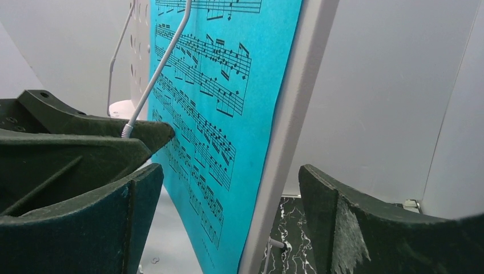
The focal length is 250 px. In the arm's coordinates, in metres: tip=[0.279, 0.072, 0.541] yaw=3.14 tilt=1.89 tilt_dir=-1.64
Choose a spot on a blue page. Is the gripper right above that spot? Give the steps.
Blue page: pixel (216, 92)
Spot straight below the gripper: (229, 168)
Error right in the image: about 0.004 m
Error up in the image: about 0.000 m
Image right, in the arm's axes = (cos(yaw), sin(yaw)) = (cos(3.14), sin(3.14)) = (-1.000, 0.002)
Image up, in the arm's axes = (-sin(yaw), cos(yaw)) = (-0.002, -1.000)
Move = error right * image right + error up * image up = 0.004 * (-1.000, 0.002) + 0.000 * (-0.002, -1.000) = (-0.004, 0.000) m
Target = tip + move = (0.279, 0.072) + (-0.004, 0.000) = (0.275, 0.072) m
Length of the move = sqrt((-0.004)^2 + 0.000^2) = 0.004 m
Lined up (within 0.02 m)? 0.004 < 0.02, so yes
